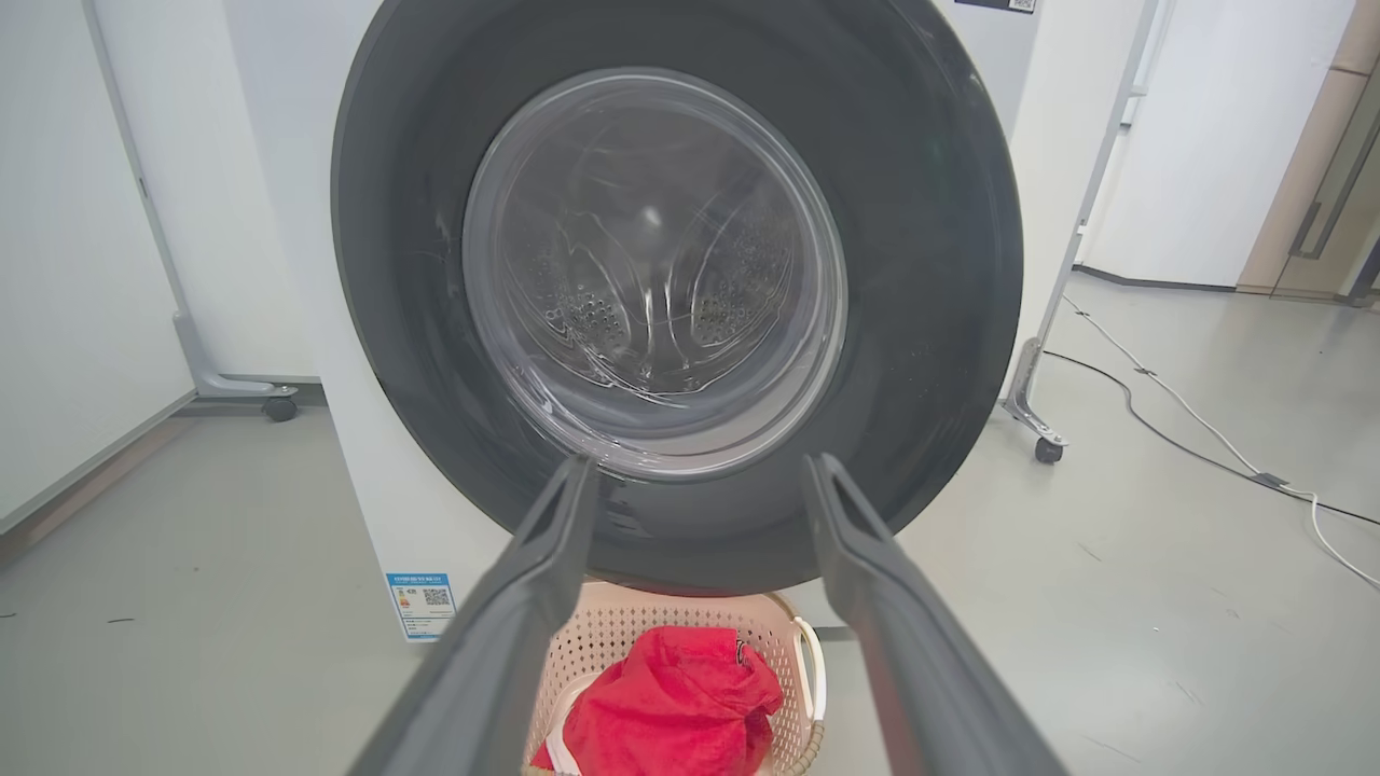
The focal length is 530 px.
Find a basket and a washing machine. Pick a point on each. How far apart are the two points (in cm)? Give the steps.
Basket: at (620, 612), depth ≈ 48.1 cm
Washing machine: at (649, 211), depth ≈ 37.3 cm
Offset across the image ≈ 32.7 cm
Depth offset = 48.1 - 37.3 = 10.8 cm
Distance = √(offset across the image² + depth offset²) = √(32.7² + 10.8²) = 34.4 cm
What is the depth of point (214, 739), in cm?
48.1
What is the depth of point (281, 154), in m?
0.33
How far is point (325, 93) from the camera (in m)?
0.31
